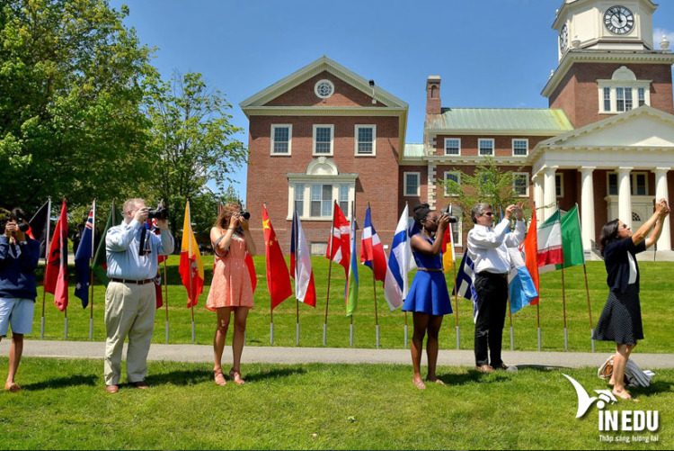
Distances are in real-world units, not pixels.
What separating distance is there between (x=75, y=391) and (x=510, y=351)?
7.17 metres

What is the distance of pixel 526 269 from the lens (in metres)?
8.10

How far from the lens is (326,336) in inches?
430

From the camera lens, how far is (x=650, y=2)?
138 ft

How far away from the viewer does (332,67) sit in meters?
33.5

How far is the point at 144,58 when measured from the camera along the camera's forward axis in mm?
25234

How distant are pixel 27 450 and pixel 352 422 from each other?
283 centimetres

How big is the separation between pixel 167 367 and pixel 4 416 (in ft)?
7.35

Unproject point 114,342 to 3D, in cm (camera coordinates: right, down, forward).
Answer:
(-258, 136, 588)

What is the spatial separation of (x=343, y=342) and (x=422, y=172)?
33.0m

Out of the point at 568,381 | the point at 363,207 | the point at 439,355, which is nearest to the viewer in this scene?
the point at 568,381

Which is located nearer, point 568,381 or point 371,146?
point 568,381

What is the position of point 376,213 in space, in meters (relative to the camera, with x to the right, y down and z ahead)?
(2.56, -0.76, 33.16)

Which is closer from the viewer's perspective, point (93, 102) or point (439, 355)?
point (439, 355)

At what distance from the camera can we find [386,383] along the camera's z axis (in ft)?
20.2

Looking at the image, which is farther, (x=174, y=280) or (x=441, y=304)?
(x=174, y=280)

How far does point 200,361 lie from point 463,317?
8030 millimetres

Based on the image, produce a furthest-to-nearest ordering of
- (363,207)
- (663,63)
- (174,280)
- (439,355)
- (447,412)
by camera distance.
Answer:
(663,63) > (363,207) > (174,280) > (439,355) > (447,412)

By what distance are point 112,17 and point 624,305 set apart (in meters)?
25.1

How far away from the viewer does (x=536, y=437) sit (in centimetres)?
459

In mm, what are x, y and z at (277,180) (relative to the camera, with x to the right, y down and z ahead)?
(-3971, -2986, 33688)

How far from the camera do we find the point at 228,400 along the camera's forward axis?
17.9 ft

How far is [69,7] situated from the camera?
73.9ft
